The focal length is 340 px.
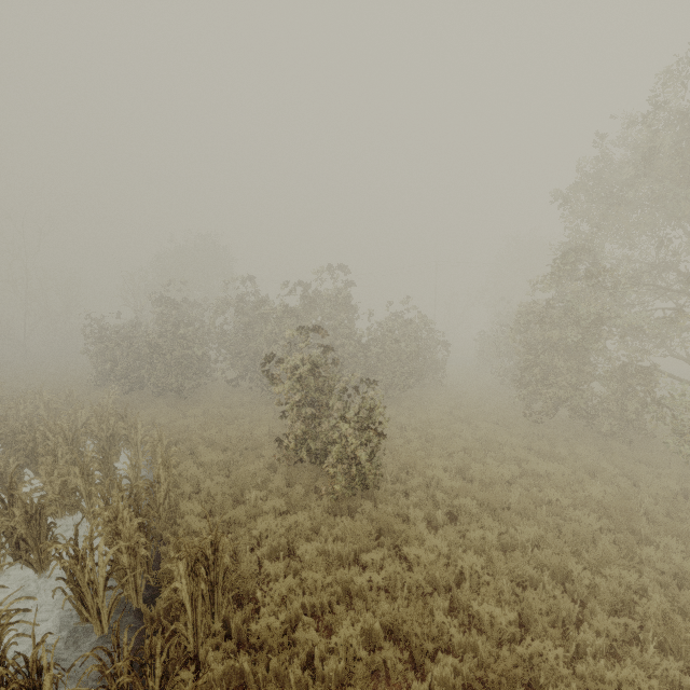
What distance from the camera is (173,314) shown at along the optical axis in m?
19.8

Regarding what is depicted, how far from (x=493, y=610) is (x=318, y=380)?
6186 millimetres

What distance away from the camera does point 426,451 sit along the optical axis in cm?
1211

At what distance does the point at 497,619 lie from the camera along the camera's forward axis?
5.16 m

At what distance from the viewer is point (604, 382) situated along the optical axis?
42.4 ft

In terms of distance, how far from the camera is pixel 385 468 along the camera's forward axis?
415 inches

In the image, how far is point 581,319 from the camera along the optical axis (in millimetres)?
11914

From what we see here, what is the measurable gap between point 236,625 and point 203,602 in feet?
2.23

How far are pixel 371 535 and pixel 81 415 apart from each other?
502 inches

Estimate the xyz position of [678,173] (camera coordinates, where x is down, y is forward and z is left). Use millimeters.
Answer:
(-5417, 10867, -10511)

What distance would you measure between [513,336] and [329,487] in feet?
33.9

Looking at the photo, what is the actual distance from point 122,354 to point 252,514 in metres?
16.1

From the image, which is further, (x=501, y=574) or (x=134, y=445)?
(x=134, y=445)

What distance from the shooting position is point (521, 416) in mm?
15906

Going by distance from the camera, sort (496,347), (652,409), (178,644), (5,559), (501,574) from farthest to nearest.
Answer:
(496,347) > (652,409) > (5,559) > (501,574) > (178,644)

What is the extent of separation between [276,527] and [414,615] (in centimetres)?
320

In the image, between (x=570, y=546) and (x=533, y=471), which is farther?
(x=533, y=471)

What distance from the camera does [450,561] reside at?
6602 millimetres

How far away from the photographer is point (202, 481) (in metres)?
9.90

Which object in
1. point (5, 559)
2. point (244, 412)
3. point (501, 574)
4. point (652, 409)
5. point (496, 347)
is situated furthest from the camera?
point (496, 347)

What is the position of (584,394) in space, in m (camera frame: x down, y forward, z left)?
(1.87, 13.12, -9.13)

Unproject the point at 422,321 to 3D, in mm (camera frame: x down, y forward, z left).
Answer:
(-1344, 20000, -4469)

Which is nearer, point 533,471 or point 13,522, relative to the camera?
point 13,522
